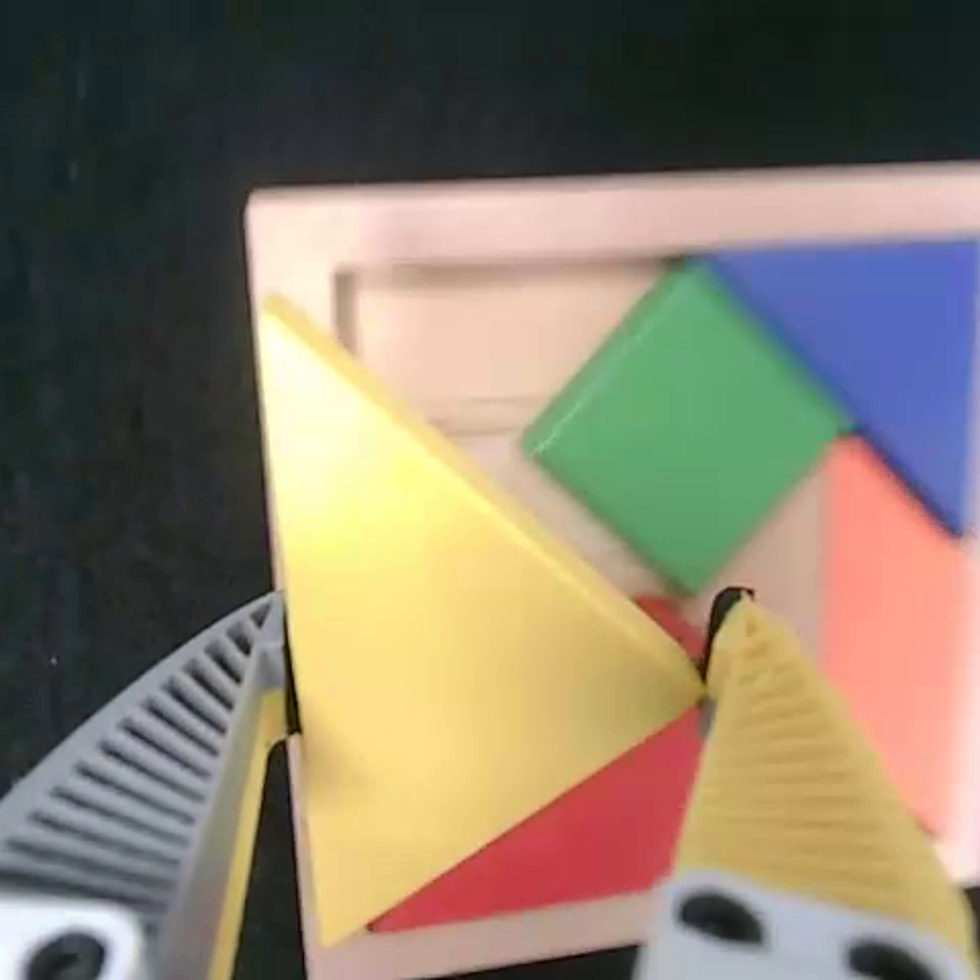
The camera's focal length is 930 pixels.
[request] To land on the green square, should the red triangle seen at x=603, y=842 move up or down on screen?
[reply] Up
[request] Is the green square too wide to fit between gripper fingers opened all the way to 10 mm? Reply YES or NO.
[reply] YES
